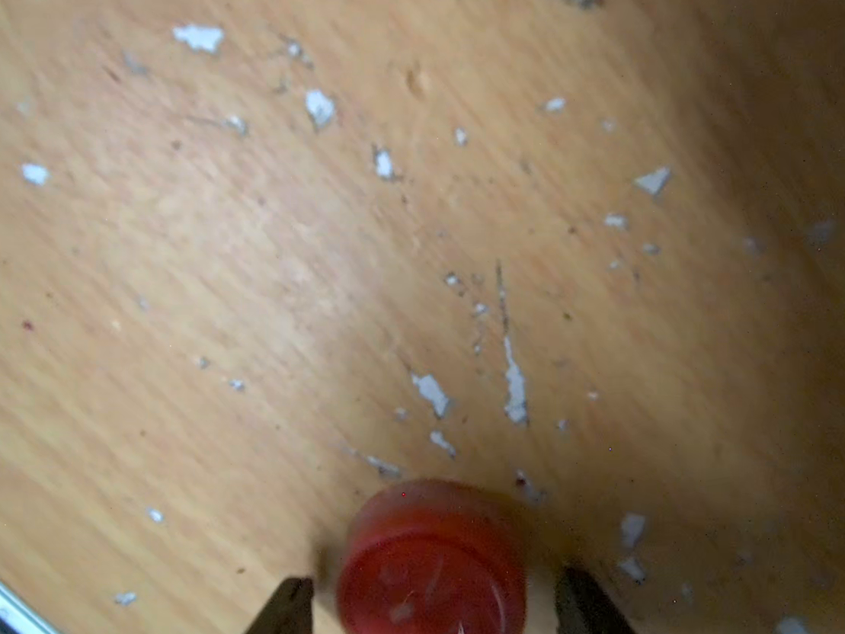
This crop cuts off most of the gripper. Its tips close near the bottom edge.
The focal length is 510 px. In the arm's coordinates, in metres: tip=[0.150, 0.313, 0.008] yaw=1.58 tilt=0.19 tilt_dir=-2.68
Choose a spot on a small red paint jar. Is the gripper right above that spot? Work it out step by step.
Small red paint jar: pixel (430, 584)
Going straight down, the gripper lands at: (425, 602)
Offset right in the image ~ 0.002 m
Offset up in the image ~ 0.011 m
Image right, in the arm's axes = (cos(yaw), sin(yaw)) = (cos(1.58), sin(1.58)) = (-0.009, 1.000)
Image up, in the arm's axes = (-sin(yaw), cos(yaw)) = (-1.000, -0.009)
Move = offset right * image right + offset up * image up = 0.002 * (-0.009, 1.000) + 0.011 * (-1.000, -0.009) = (-0.011, 0.002) m
Goal = tip + move = (0.150, 0.313) + (-0.011, 0.002) = (0.139, 0.315) m
Length of the move = sqrt((-0.011)**2 + 0.002**2) = 0.011 m
Lined up (within 0.02 m)? 0.011 < 0.02, so yes
